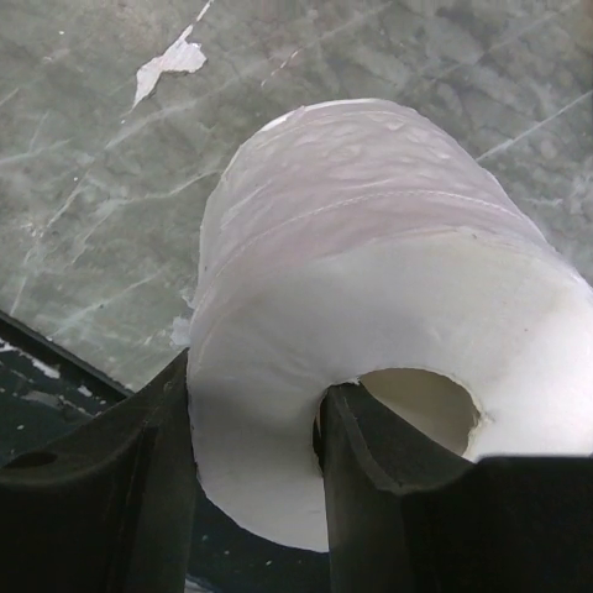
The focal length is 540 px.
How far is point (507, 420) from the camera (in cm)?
12.4
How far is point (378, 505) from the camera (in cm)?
5.7
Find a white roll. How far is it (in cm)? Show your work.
Pixel: (377, 266)
Opposite edges: (188, 375), (546, 243)
Apparent span = sqrt((546 - 188)^2 + (375 - 243)^2) = 382 px
Actual span ≈ 7.9 cm
Distance from the camera = focal length * actual span / apparent span = 540 * 7.9 / 382 = 11.2 cm
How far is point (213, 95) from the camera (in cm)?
21.4
